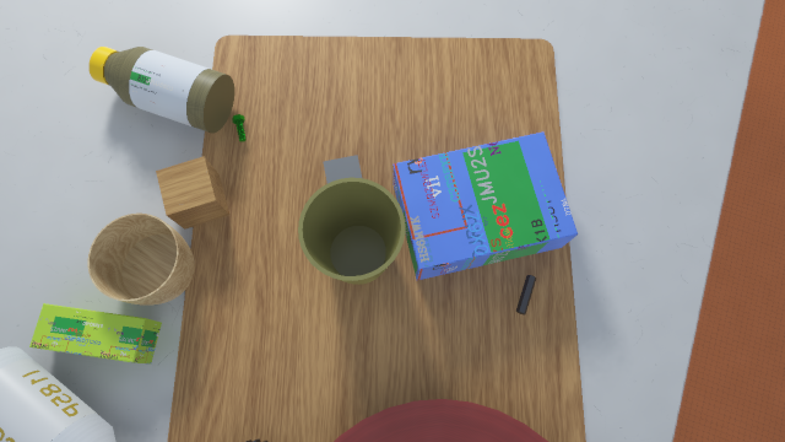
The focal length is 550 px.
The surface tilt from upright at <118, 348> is 90 degrees.
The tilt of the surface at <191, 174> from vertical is 90 degrees.
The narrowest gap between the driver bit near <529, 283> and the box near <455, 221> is 1.6 cm.
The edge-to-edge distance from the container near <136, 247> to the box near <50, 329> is 0.9 cm.
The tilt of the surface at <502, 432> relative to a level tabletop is 27 degrees.
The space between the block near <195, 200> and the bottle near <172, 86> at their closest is 2.9 cm.
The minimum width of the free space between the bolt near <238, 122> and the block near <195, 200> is 3.3 cm.
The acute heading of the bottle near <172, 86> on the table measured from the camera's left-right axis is 20 degrees.
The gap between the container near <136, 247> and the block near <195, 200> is 0.5 cm.
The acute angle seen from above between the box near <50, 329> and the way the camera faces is 82 degrees.
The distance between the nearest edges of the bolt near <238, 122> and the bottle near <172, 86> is 0.5 cm.
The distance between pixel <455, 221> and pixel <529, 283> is 8.1 cm.
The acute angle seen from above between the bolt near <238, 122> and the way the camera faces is 15 degrees.
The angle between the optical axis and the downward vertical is 16 degrees.
